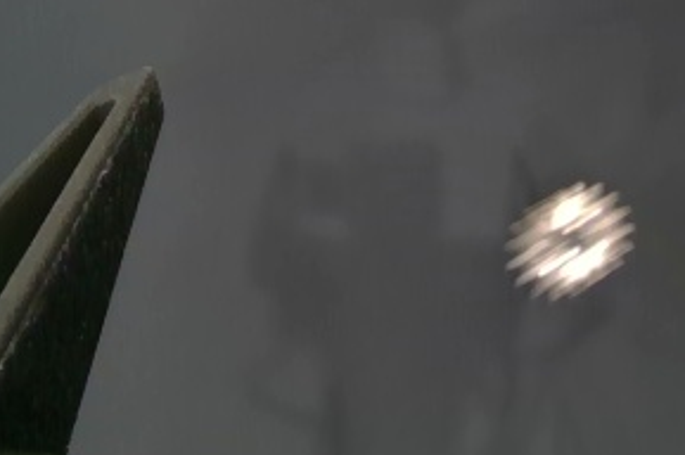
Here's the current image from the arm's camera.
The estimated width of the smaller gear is 58 millimeters.
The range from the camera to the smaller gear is 346 millimeters.
